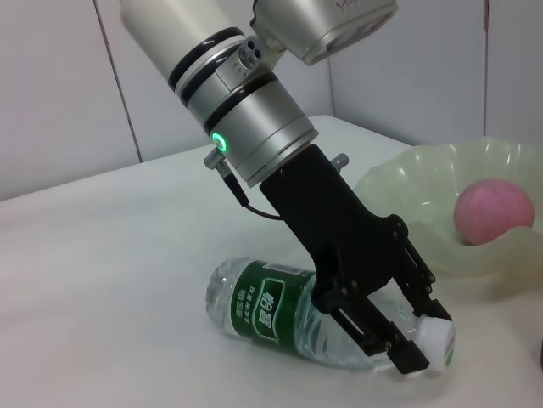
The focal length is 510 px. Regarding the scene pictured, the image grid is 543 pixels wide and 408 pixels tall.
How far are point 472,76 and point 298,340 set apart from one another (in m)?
0.393

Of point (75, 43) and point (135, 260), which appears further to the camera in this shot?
point (75, 43)

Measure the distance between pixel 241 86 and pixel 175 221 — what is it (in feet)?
1.160

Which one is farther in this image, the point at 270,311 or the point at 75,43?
the point at 75,43

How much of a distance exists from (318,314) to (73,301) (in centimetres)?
27.0

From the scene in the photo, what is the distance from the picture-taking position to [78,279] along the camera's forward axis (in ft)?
1.760

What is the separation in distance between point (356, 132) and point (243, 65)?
1.789 feet

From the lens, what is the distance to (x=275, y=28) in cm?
28.9

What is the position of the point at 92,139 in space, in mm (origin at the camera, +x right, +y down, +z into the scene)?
(-292, -103, 818)

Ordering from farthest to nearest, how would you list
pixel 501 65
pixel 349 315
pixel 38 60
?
pixel 38 60 → pixel 501 65 → pixel 349 315

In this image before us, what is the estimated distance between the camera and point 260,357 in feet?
1.285

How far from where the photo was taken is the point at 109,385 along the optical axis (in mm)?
389

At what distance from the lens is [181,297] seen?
1.571ft

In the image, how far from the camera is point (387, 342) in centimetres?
29.8

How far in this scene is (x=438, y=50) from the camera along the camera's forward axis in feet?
2.073

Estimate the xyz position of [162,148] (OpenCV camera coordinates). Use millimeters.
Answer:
(-195, -96, 873)

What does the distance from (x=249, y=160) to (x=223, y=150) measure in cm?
2.2

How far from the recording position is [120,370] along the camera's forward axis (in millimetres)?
402

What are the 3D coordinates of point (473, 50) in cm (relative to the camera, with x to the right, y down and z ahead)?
(21.8, -17.2, 57.7)

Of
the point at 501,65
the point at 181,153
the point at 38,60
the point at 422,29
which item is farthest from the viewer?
the point at 181,153

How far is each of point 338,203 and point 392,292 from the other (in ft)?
0.545

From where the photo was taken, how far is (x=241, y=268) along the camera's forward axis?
39.8 cm

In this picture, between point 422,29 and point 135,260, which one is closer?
point 135,260
